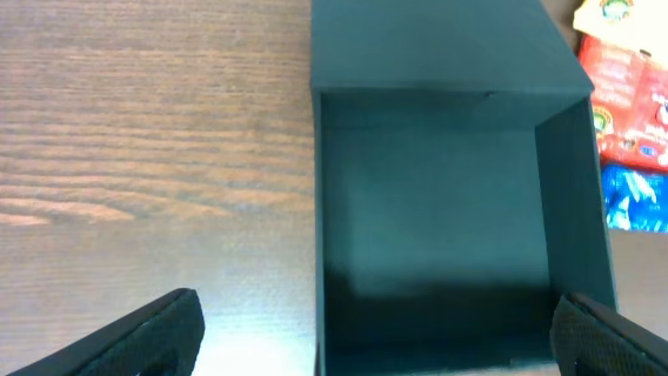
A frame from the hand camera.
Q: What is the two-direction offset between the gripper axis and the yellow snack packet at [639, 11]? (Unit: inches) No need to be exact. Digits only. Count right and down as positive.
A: 9, -2
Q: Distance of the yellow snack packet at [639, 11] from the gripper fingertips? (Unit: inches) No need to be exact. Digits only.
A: 15
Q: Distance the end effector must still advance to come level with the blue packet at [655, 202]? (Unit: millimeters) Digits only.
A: 196
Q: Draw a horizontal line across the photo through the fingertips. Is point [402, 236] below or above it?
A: Above.
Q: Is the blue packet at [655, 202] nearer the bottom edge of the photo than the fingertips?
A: No.
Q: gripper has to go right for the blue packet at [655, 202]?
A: Yes.
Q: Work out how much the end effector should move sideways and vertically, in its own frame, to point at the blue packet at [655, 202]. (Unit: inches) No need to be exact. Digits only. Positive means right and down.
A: 9, 3
